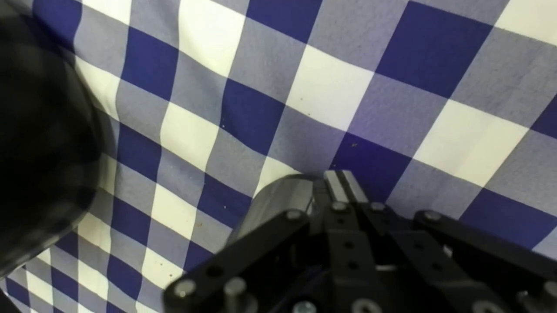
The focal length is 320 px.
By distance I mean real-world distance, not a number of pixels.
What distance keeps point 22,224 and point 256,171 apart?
169mm

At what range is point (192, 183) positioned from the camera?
27.5 centimetres

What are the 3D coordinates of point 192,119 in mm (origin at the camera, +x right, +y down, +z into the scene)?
(-67, -29, 250)

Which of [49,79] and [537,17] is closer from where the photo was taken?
[537,17]

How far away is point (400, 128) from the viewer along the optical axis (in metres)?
0.199

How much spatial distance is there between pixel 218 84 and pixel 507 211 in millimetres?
205

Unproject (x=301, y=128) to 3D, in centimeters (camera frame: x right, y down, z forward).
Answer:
(1.6, -1.9, 22.1)

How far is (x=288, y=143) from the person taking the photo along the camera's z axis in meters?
0.229

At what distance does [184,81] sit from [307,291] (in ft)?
0.635

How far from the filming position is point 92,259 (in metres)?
0.375

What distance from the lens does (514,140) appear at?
0.180 meters

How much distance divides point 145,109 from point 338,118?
157 millimetres

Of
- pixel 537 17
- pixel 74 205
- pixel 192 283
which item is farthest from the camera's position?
pixel 74 205

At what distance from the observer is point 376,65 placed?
0.623 ft

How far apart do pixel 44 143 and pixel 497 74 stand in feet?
0.960

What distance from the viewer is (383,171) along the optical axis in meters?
0.212

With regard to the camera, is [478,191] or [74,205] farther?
[74,205]

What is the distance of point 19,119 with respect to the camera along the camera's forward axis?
21.1cm

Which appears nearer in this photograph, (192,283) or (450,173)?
(192,283)

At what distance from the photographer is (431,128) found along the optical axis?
0.192m

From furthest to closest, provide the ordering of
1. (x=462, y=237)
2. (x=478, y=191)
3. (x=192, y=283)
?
(x=478, y=191) > (x=462, y=237) > (x=192, y=283)

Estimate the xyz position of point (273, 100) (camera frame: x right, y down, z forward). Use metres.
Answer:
(-0.003, -0.039, 0.221)

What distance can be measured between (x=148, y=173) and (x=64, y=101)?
0.086 meters
